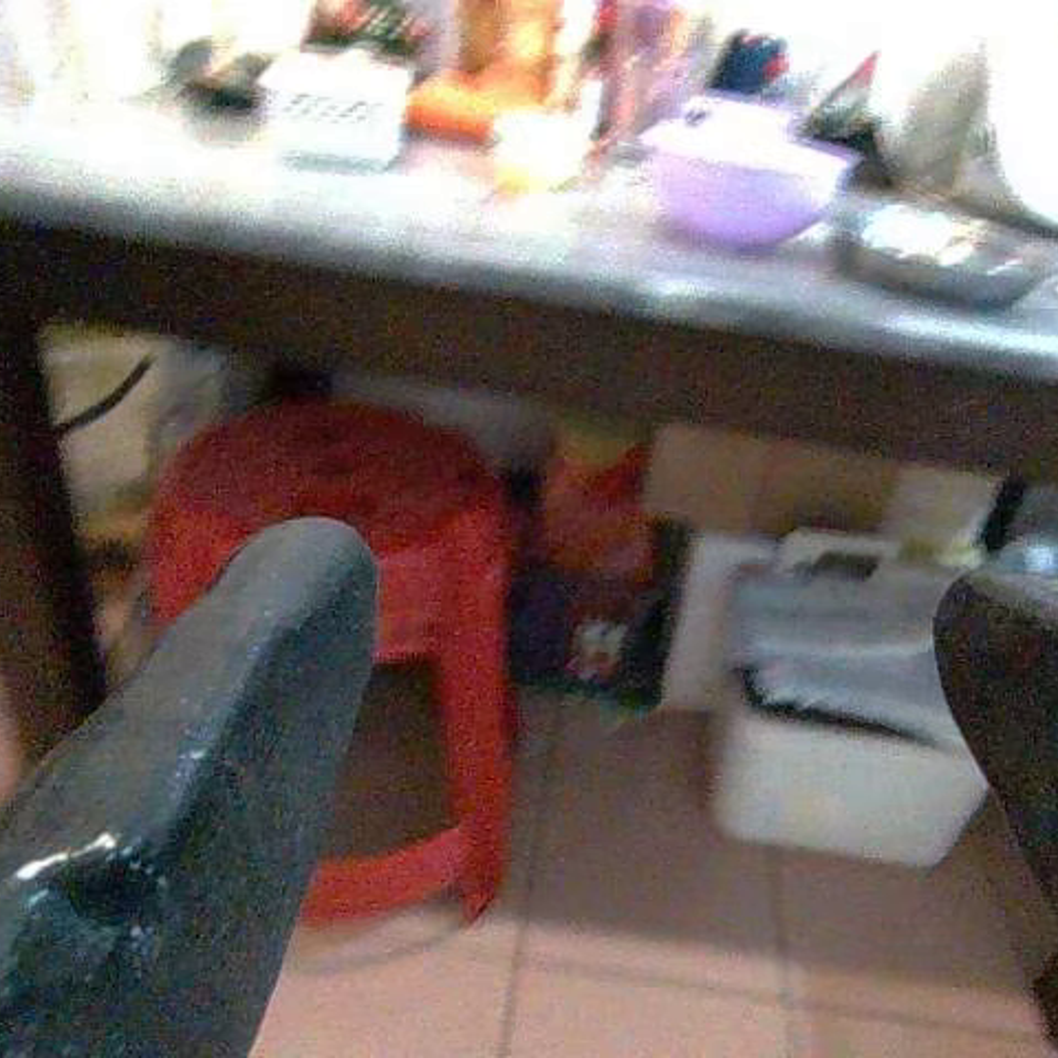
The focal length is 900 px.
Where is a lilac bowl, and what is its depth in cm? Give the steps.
Position in the image: (739, 186)
Endpoints: (649, 132), (818, 218)
Size in pixels = sqrt((818 - 649)^2 + (218 - 132)^2) = 190 px
Real size ≈ 13.1 cm
Depth = focal length * real size / size in pixels = 900 * 13.1 / 190 = 62.1 cm
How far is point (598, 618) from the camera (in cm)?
121.3
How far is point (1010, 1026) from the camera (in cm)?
93.0
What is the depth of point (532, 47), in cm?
97.6
